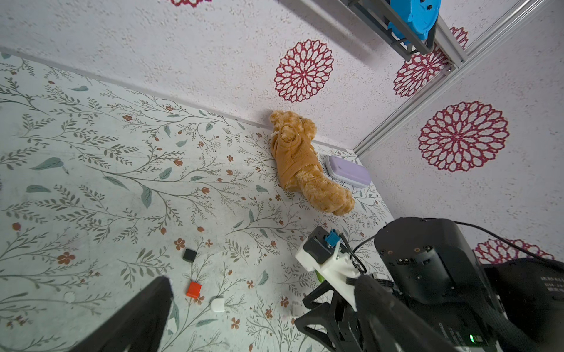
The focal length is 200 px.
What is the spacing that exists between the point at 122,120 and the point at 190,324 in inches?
13.98

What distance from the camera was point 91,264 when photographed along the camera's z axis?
0.810 ft

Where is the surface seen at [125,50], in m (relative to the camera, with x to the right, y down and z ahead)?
(-0.286, -0.235, 0.397)

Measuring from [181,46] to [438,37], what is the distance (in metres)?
0.65

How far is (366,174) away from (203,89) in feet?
1.91

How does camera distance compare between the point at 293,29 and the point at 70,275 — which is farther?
the point at 293,29

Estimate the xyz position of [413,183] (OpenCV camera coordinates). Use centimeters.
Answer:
(55.3, 3.2, 74.7)

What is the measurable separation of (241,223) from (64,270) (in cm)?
24.0

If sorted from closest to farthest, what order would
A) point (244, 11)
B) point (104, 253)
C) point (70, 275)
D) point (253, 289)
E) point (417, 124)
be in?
1. point (70, 275)
2. point (104, 253)
3. point (253, 289)
4. point (244, 11)
5. point (417, 124)

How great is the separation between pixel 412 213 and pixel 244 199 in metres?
0.68

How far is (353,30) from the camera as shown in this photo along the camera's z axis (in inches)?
19.09

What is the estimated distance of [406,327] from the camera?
0.201 feet

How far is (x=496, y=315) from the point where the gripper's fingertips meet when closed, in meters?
0.20

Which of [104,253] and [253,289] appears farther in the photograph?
[253,289]

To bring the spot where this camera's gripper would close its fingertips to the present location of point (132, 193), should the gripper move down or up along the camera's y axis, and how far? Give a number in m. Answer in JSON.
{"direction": "up", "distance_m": 0.022}

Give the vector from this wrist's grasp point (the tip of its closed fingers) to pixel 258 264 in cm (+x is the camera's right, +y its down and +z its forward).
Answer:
(-1.7, 10.0, 25.8)

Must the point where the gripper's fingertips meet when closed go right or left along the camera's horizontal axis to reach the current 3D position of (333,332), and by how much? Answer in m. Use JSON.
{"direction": "right", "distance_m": 0.084}

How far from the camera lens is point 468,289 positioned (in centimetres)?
16.4

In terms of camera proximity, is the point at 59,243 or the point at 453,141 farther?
the point at 453,141

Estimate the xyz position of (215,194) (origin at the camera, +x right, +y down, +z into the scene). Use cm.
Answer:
(-10.5, 3.7, 38.9)

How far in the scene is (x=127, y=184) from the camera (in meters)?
0.32

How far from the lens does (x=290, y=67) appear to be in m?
0.52

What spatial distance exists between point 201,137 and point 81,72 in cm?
25.7

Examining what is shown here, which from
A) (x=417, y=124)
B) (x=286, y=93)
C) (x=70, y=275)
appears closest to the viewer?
(x=70, y=275)

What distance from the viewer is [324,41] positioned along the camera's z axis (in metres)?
0.49

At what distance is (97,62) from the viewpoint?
39.8 cm

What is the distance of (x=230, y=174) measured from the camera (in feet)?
1.42
